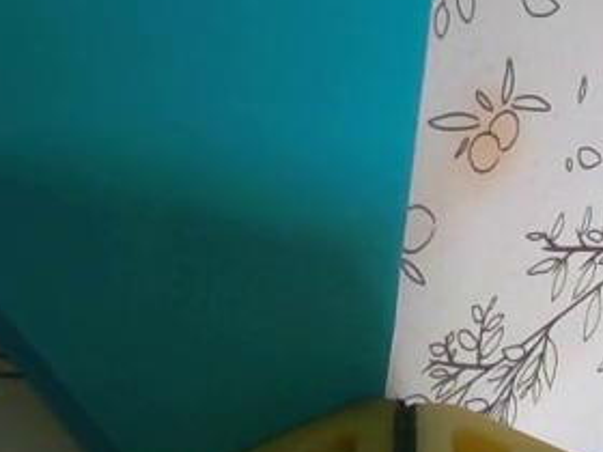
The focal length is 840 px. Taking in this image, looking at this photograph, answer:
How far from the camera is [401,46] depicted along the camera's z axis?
81 mm

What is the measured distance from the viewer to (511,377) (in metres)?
0.110

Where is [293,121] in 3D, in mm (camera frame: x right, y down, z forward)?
(-1, -10, 76)

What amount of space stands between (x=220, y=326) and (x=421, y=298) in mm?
28

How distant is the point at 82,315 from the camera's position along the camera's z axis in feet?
0.232

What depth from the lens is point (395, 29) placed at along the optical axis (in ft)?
0.260

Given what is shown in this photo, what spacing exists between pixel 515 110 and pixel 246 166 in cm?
3.9

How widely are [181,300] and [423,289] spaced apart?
32 millimetres

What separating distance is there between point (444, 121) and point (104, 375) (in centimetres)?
4.4

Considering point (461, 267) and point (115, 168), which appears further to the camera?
point (461, 267)

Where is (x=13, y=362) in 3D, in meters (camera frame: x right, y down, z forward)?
(-0.023, 0.011, 0.071)

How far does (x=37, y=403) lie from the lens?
74mm

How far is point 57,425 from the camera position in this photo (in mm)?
75

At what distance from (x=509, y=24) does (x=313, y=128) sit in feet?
0.102

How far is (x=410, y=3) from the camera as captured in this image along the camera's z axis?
8.0 cm

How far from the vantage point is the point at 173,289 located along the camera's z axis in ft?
0.243

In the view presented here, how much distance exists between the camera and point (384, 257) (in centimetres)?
8.7

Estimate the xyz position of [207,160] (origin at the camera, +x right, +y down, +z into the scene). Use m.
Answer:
(-0.008, -0.006, 0.072)

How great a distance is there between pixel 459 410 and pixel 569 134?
3.9cm
